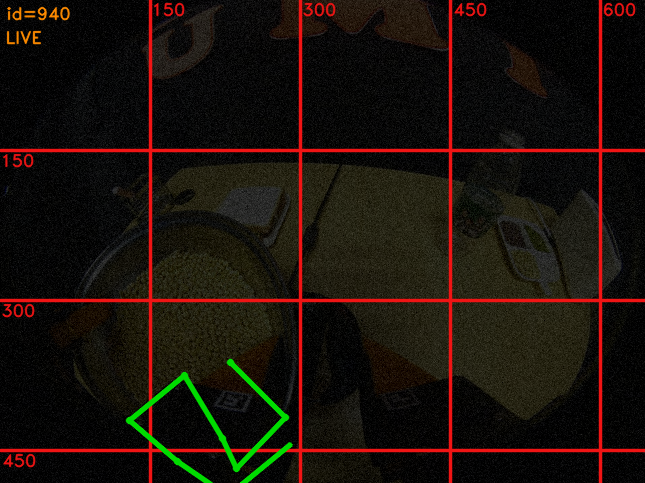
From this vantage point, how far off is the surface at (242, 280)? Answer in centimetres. It's 19.9 cm away.
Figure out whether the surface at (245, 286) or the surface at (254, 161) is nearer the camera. The surface at (245, 286), by the look of it.
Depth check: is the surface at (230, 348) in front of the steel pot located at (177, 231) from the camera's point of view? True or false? True.
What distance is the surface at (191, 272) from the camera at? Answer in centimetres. 20.2 cm from the camera.
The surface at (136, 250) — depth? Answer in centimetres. It's roughly 18.5 cm from the lens.
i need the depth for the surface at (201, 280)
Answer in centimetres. It's roughly 19.8 cm from the lens.
